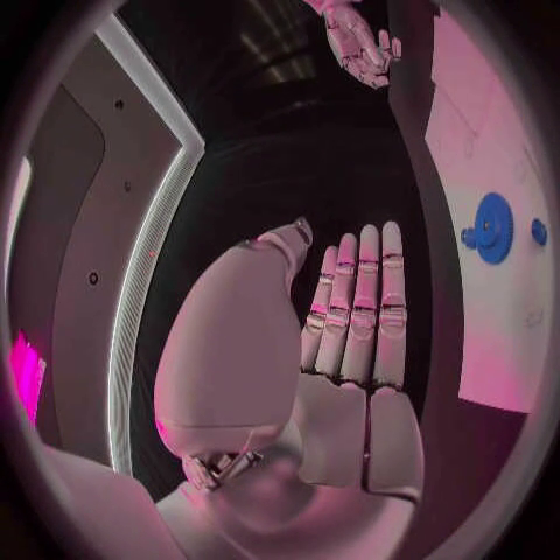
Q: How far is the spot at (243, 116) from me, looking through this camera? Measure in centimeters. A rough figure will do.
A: 116
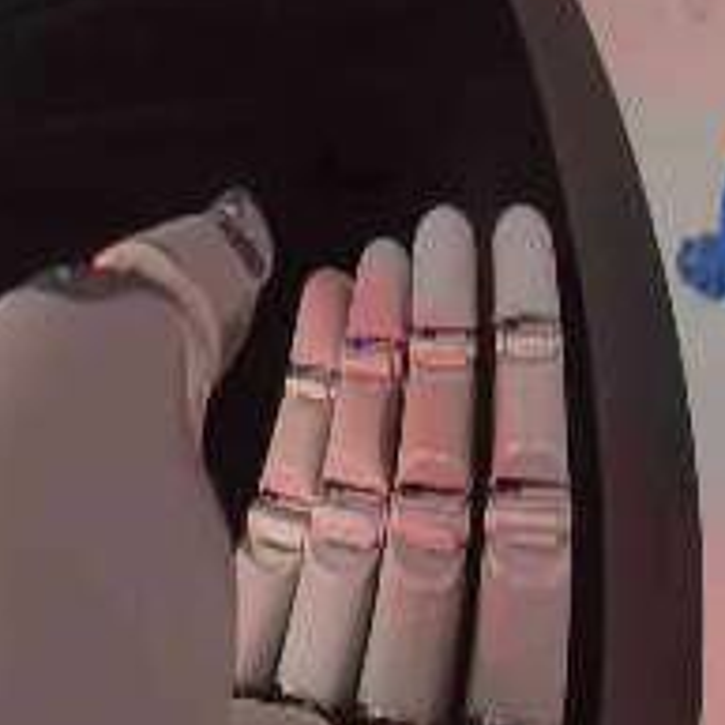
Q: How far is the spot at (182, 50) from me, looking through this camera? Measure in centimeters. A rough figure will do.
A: 91
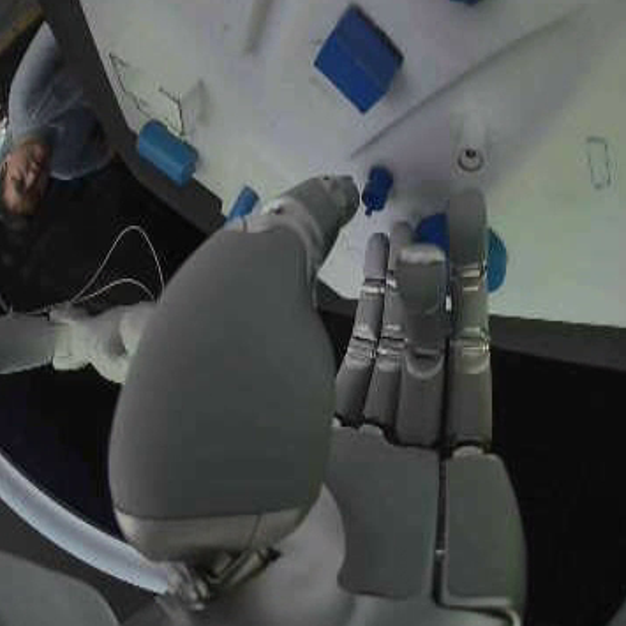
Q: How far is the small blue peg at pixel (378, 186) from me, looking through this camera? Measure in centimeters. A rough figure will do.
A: 11
